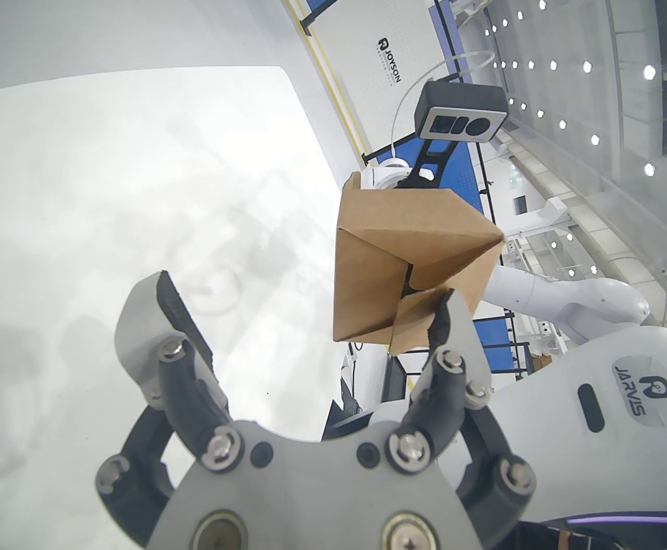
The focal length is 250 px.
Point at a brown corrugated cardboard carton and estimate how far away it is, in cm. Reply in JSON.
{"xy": [387, 232], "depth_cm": 11.5}
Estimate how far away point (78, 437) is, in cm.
17.4
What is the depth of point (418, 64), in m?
2.22
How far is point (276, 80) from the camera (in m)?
0.54
